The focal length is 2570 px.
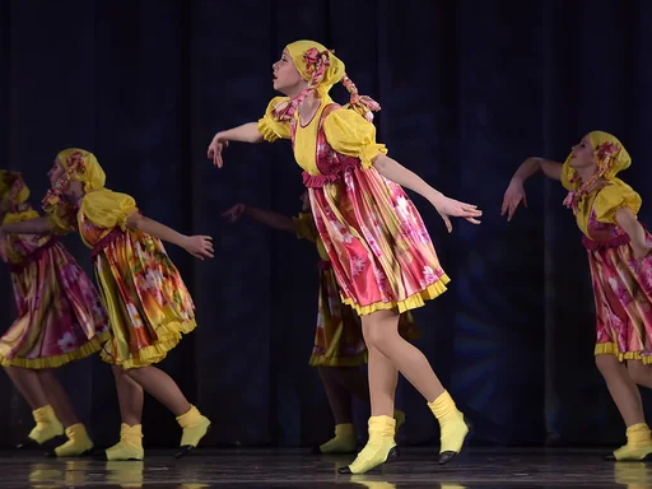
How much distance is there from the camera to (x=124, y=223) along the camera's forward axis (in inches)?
396

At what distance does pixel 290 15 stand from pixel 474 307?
1.63 meters

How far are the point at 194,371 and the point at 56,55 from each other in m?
1.76

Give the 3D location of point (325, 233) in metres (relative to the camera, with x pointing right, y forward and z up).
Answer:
(0.00, 8.29, 0.03)

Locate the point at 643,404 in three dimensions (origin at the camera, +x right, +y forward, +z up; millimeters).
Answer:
(1411, 11433, -710)

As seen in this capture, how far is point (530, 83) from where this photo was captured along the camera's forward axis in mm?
11769

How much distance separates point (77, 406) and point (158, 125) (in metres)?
1.42

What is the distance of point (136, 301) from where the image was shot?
10091 millimetres

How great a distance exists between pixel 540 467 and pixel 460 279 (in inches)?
126

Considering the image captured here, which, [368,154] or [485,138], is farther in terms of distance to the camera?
[485,138]

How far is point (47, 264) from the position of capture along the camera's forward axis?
11.3m

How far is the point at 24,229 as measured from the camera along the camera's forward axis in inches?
428

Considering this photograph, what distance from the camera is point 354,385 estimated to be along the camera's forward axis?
10836 millimetres

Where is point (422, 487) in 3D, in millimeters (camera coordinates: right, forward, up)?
(260, 6945, -655)

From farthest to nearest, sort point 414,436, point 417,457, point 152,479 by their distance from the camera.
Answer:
1. point 414,436
2. point 417,457
3. point 152,479

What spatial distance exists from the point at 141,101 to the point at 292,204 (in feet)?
3.00

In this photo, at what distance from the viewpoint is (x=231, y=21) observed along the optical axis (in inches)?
477

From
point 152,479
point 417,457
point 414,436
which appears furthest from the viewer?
point 414,436

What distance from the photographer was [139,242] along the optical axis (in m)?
10.2

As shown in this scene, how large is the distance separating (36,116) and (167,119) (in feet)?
2.43

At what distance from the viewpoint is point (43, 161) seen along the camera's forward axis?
12621 millimetres

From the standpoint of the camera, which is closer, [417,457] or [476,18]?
[417,457]

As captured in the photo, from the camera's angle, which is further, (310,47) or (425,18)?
(425,18)
